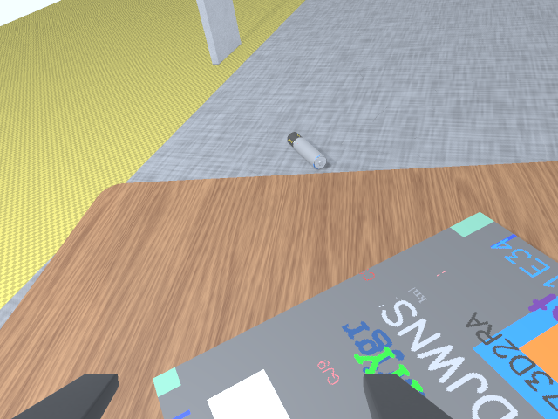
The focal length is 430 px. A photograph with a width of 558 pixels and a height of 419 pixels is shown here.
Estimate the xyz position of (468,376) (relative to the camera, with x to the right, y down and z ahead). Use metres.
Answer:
(0.070, 0.062, 0.161)

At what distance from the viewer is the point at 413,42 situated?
46.8 centimetres

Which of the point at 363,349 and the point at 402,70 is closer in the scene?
the point at 363,349

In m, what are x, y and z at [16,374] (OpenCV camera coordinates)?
(-0.128, 0.081, 0.211)

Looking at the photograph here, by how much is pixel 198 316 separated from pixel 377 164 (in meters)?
0.16

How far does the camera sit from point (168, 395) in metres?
0.17

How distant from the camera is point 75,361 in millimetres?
212

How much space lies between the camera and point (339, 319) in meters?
0.19

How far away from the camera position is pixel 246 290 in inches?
9.08

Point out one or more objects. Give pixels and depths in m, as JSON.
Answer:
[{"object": "battery", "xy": [307, 150], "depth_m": 0.312}, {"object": "book", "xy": [403, 321], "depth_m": 0.183}]

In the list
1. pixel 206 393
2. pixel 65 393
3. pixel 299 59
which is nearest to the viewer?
pixel 65 393

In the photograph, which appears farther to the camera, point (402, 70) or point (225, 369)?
point (402, 70)

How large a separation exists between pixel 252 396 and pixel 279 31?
0.51 metres

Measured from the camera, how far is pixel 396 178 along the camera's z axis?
0.29 m

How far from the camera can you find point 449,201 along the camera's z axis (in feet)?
0.85

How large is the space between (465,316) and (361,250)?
7.1cm

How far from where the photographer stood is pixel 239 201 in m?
0.29

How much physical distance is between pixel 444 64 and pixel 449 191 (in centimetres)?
20.1
